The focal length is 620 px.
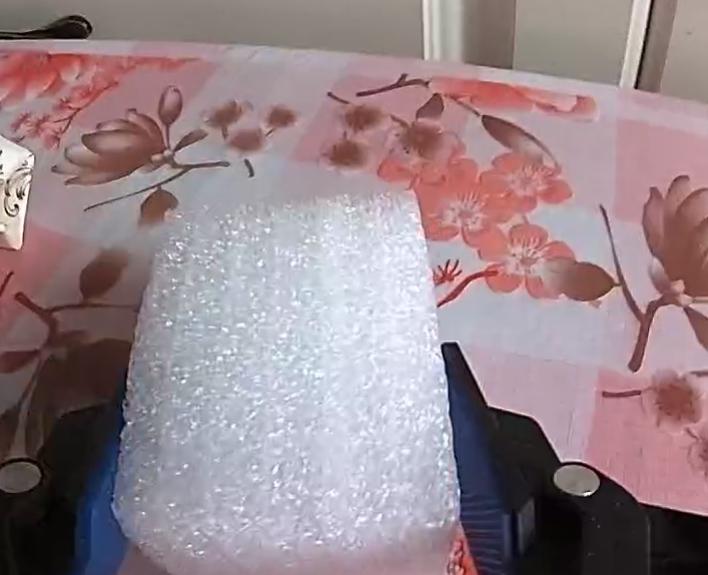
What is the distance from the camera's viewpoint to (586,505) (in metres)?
0.077

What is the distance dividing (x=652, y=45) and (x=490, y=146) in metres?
0.100

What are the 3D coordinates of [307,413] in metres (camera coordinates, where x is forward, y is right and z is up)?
(0.095, -0.007, -0.020)

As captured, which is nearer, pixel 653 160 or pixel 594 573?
pixel 594 573

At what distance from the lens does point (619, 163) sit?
20.2 cm

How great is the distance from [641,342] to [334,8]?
0.662 feet

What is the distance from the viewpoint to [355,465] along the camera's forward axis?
0.300 ft

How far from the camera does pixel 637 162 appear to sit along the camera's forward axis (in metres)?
0.201

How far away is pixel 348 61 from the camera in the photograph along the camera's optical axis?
0.830 ft

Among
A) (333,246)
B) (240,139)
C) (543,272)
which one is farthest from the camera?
(240,139)

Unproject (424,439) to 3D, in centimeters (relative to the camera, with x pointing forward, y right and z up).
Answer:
(9.4, 1.1, -2.4)

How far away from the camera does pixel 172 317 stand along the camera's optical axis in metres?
0.103

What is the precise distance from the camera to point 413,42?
0.270 meters

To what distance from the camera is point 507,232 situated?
186 millimetres

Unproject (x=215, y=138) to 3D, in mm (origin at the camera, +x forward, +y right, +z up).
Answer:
(227, -52, 56)

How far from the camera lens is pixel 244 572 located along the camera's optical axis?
9.4 centimetres

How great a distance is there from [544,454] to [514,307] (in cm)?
8.4

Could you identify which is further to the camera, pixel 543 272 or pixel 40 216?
pixel 40 216

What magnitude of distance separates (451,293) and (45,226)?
5.69 inches

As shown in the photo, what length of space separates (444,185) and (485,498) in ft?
0.440

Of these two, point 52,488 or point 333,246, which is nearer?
point 52,488

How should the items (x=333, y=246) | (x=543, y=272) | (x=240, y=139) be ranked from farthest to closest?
(x=240, y=139) > (x=543, y=272) > (x=333, y=246)
